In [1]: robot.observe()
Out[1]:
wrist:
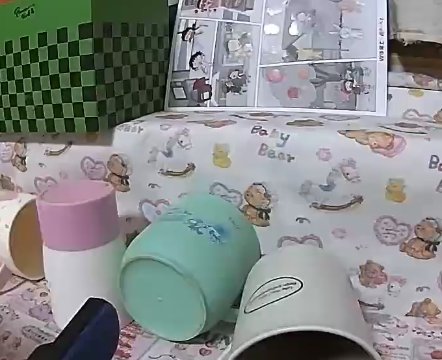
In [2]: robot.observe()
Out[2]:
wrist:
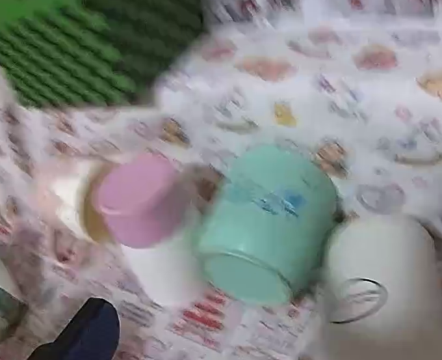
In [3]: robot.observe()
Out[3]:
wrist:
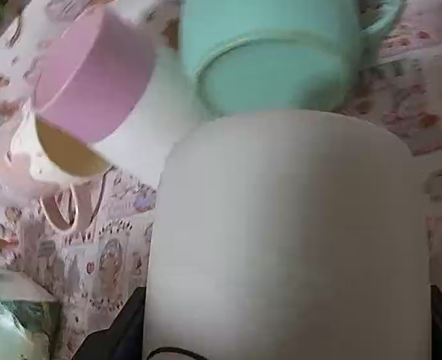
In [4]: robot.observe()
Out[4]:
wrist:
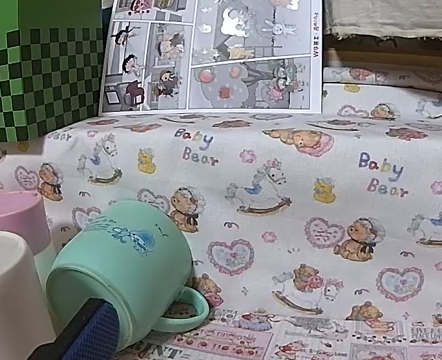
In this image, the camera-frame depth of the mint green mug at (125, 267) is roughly 252 mm.
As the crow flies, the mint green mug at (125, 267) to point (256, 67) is 219 mm.
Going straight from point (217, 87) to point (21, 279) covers 260 mm.
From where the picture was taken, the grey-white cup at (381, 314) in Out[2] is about 185 mm away.
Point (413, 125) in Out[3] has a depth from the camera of 167 mm.
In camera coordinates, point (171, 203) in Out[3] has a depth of 103 mm.
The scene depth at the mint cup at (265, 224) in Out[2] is 255 mm.
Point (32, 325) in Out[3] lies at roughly 273 mm from the camera.
